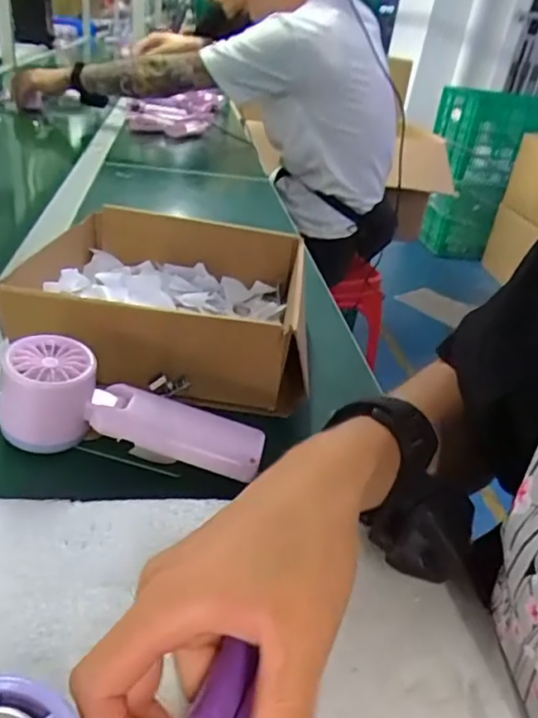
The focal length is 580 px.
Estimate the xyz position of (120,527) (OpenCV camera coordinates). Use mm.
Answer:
(-79, 89, 304)

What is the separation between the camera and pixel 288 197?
138.5 centimetres

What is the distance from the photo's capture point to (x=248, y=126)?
1.800m

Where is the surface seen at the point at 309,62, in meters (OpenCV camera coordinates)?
(0.081, -0.605, 1.191)

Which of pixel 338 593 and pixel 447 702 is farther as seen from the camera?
pixel 447 702

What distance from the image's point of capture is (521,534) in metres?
0.238

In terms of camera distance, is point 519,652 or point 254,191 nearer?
point 519,652

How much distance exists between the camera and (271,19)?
112.3 centimetres

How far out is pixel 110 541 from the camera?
0.972 ft

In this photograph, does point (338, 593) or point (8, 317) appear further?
point (8, 317)

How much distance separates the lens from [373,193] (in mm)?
1380

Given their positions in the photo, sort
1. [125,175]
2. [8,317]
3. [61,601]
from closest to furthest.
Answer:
[61,601]
[8,317]
[125,175]

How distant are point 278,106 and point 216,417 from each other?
1074 mm

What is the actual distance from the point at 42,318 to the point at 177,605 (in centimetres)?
25.0

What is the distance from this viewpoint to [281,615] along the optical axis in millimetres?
201

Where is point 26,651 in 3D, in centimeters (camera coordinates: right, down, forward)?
(-10.3, 12.5, 24.3)

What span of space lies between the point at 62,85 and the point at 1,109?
0.178m

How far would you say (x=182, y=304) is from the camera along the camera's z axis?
527 mm

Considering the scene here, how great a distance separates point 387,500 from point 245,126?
5.658 ft

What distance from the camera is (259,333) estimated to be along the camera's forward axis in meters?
0.389

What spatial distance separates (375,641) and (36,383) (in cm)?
22.5

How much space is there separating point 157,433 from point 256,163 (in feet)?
3.779

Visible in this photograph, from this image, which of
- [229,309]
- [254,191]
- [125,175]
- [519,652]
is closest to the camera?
[519,652]
